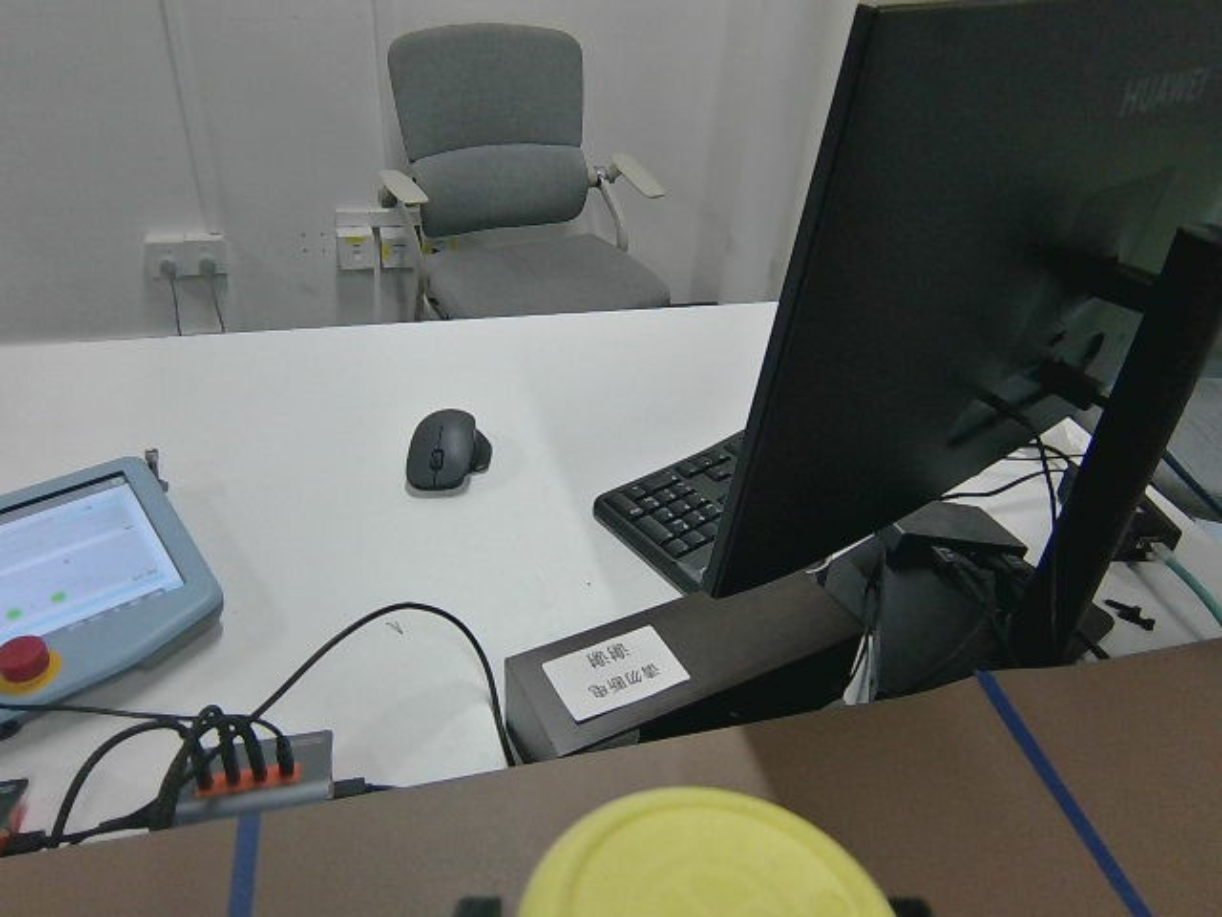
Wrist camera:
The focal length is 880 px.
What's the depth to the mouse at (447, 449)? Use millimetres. It's roughly 794 mm from the lens.
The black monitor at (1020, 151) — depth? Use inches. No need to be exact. I'd say 17 in.
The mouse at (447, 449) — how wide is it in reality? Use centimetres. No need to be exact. About 8 cm, judging by the image.
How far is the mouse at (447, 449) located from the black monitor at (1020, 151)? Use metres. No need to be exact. It's about 0.53 m.
